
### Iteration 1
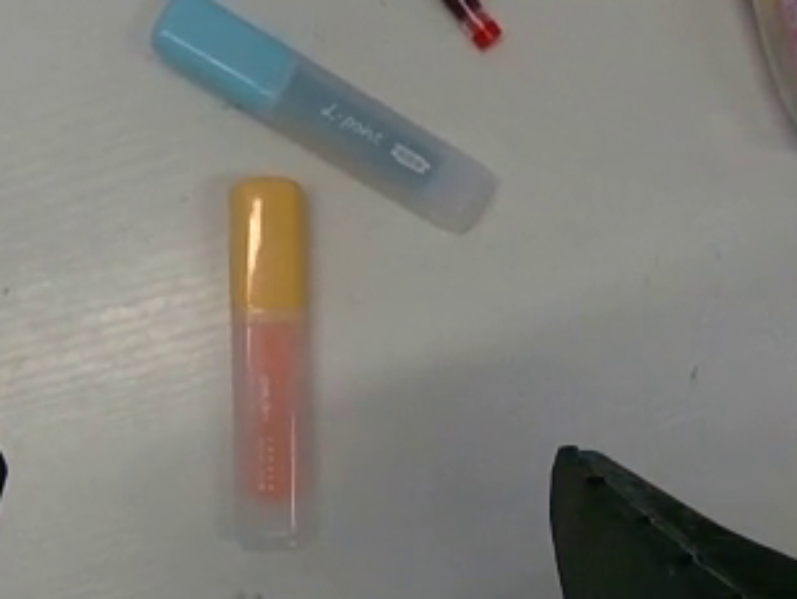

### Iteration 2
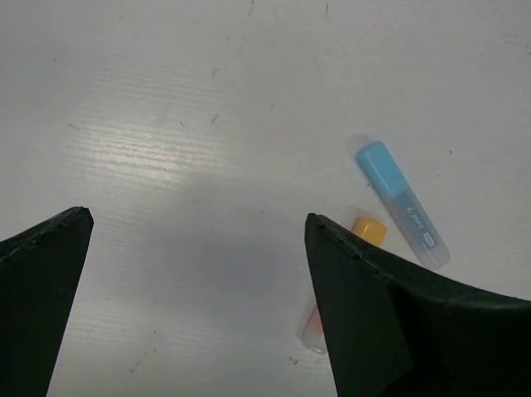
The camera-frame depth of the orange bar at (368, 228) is 32.1 cm.
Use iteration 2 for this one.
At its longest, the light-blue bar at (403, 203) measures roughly 12.1 cm.
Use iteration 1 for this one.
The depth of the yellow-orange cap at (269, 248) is 31.8 cm.
